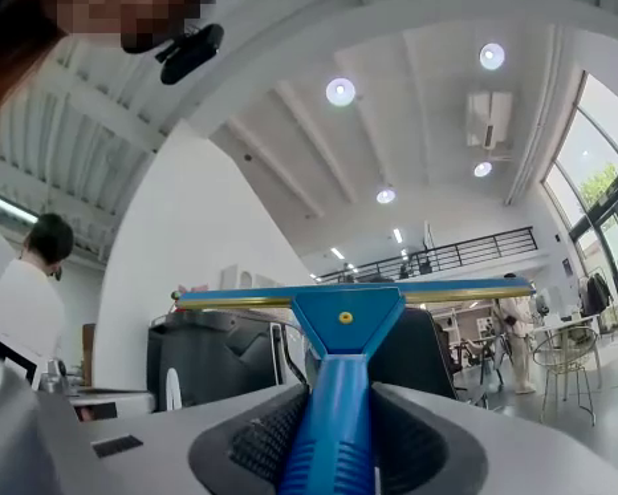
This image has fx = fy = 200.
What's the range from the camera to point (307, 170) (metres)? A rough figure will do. Roughly 6.09 metres from the viewpoint.
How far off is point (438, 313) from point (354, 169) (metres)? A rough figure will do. 5.11 metres
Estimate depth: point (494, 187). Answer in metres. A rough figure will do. Depth: 5.05 metres.
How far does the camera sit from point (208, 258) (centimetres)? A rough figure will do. Roughly 222 centimetres.
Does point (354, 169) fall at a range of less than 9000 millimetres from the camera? yes
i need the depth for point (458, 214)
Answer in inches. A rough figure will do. About 216 inches from the camera.
